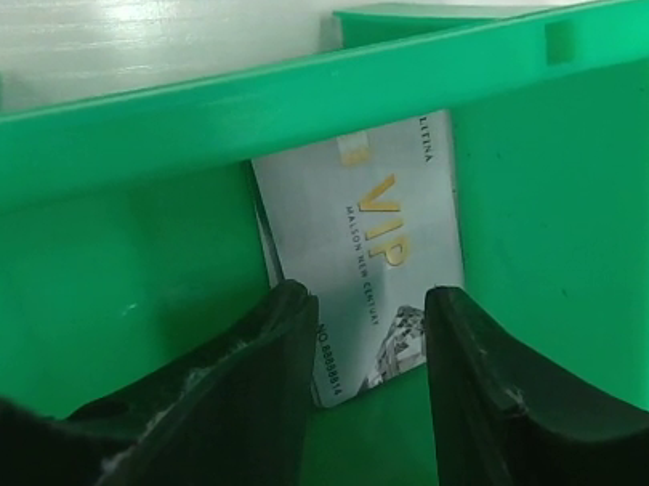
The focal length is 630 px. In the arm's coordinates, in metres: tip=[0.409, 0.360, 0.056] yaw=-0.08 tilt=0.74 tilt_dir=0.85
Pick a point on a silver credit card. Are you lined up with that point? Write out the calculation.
Silver credit card: at (369, 243)
Where the gripper would land, going straight down: (327, 258)
Error right in the image ≈ 0.012 m
Error up in the image ≈ 0.002 m
Image right, in the arm's axes = (cos(yaw), sin(yaw)) = (cos(-0.08), sin(-0.08)) = (0.997, -0.080)
Image up, in the arm's axes = (-sin(yaw), cos(yaw)) = (0.080, 0.997)
Move = error right · image right + error up · image up = 0.012 · (0.997, -0.080) + 0.002 · (0.080, 0.997) = (0.012, 0.001) m
New position = tip + move = (0.409, 0.360) + (0.012, 0.001) = (0.421, 0.361) m
Length of the move = √(0.012² + 0.001²) = 0.012 m
Lined up (within 0.02 m)? 0.012 < 0.02, so yes
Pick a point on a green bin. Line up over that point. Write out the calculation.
Green bin: at (577, 154)
Where the gripper would land, going straight down: (327, 258)
Error right in the image ≈ 0.035 m
Error up in the image ≈ 0.035 m
Image right, in the arm's axes = (cos(yaw), sin(yaw)) = (cos(-0.08), sin(-0.08)) = (0.997, -0.080)
Image up, in the arm's axes = (-sin(yaw), cos(yaw)) = (0.080, 0.997)
Move = error right · image right + error up · image up = 0.035 · (0.997, -0.080) + 0.035 · (0.080, 0.997) = (0.038, 0.032) m
New position = tip + move = (0.409, 0.360) + (0.038, 0.032) = (0.447, 0.392) m
Length of the move = √(0.038² + 0.032²) = 0.050 m
Already lined up (within 0.02 m)? 0.050 ≥ 0.02, so no
